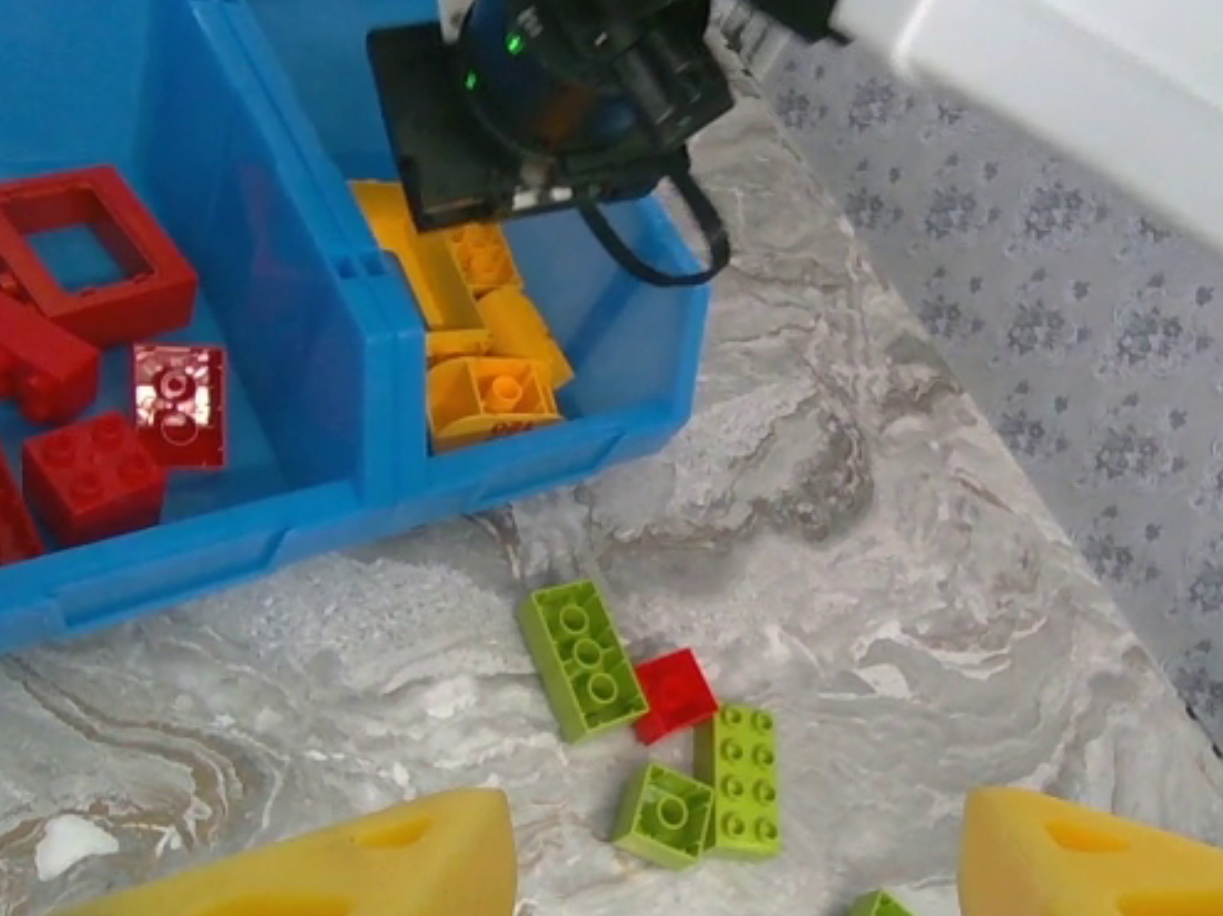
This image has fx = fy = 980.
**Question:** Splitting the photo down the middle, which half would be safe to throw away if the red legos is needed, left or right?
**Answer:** right

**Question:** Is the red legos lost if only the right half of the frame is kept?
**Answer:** yes

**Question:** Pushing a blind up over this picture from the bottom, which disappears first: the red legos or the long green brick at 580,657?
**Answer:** the long green brick

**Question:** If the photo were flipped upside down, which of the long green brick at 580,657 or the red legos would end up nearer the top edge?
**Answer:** the long green brick

